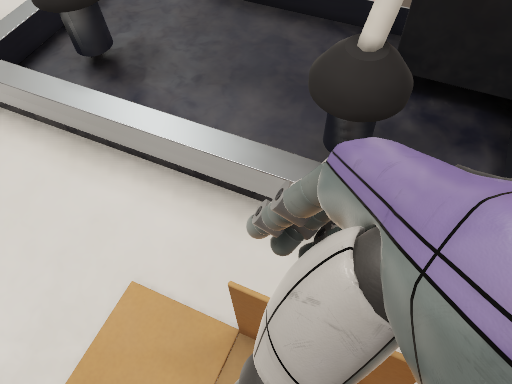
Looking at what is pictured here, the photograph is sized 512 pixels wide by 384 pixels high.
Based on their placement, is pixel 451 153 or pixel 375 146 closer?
pixel 375 146

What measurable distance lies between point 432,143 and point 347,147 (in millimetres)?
468

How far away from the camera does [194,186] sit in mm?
549

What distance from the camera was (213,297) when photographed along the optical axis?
0.46 metres

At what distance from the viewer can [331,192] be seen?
119 millimetres

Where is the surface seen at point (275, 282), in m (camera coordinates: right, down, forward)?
(0.023, 0.105, 0.469)

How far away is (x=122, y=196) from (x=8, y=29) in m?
0.35

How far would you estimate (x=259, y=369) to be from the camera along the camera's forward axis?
0.335 ft

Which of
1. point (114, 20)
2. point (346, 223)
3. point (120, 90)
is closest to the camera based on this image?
point (346, 223)

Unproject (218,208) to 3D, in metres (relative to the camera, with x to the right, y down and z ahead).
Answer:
(-0.049, 0.021, 0.528)

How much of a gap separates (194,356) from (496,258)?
408 millimetres

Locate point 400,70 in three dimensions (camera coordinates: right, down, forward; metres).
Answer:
(0.144, -0.121, 0.405)

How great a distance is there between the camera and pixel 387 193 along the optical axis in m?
0.09

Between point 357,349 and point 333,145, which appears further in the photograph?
point 333,145

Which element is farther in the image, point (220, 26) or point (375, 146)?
point (220, 26)

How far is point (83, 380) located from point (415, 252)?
43.7cm

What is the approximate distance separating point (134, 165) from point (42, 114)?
15.9cm

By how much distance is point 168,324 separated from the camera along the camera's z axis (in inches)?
17.39

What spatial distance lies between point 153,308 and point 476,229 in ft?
1.42

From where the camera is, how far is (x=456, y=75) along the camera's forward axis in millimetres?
540

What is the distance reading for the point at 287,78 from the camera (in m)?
0.63

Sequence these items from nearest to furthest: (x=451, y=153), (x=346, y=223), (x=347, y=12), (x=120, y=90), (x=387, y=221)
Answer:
(x=387, y=221), (x=346, y=223), (x=451, y=153), (x=120, y=90), (x=347, y=12)

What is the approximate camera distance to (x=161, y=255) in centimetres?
49.4
